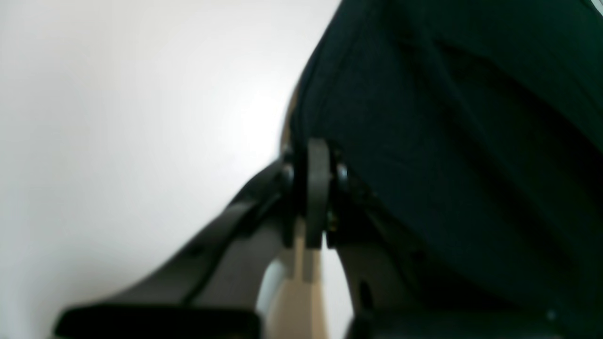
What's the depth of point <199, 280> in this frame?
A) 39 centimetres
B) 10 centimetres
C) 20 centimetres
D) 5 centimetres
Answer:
D)
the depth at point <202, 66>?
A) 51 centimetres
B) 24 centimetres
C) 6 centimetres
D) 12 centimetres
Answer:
D)
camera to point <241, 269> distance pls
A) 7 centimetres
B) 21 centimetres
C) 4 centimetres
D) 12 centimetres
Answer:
A)
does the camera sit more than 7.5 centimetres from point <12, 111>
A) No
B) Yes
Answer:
B)
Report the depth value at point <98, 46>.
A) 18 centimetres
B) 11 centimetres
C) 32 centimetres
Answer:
B)
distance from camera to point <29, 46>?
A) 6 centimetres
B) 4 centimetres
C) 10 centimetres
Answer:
C)
